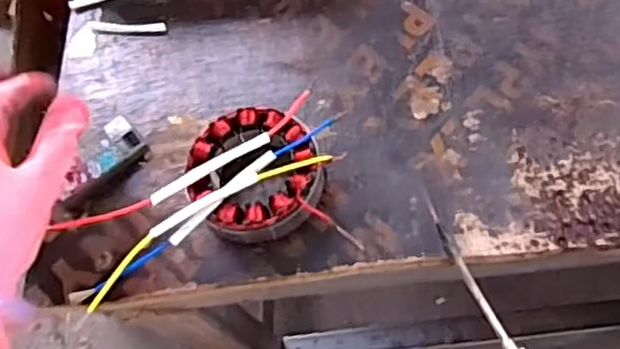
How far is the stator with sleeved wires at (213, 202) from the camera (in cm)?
44.2
